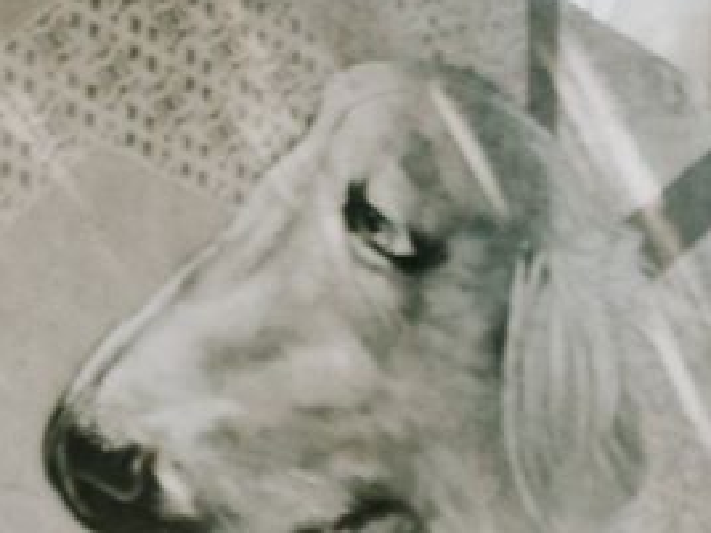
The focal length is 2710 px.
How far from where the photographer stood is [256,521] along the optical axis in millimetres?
9866

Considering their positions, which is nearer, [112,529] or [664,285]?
[112,529]

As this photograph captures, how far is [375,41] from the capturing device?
10907 mm

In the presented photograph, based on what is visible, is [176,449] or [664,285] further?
[664,285]

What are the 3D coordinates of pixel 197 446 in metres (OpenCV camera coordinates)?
(-0.57, 0.65, 9.73)

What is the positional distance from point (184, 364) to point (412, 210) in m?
1.47

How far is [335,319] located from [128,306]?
981 millimetres

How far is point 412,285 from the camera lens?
10.7 m

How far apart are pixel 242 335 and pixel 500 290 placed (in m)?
1.53

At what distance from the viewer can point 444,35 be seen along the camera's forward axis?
11.2 metres

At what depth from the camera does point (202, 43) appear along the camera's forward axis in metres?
10.1

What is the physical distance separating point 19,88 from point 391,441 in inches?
83.0

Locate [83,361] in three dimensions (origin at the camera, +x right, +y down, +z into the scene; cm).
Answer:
(-95, 33, 948)

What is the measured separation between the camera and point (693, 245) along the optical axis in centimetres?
1239

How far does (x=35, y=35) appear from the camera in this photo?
9495 millimetres

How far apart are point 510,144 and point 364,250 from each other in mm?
1135

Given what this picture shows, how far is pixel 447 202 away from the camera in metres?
11.0

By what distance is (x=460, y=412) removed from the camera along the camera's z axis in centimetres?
1083

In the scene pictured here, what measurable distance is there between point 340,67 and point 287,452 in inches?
65.0

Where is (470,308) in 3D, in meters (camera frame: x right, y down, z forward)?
(0.47, 0.17, 10.97)
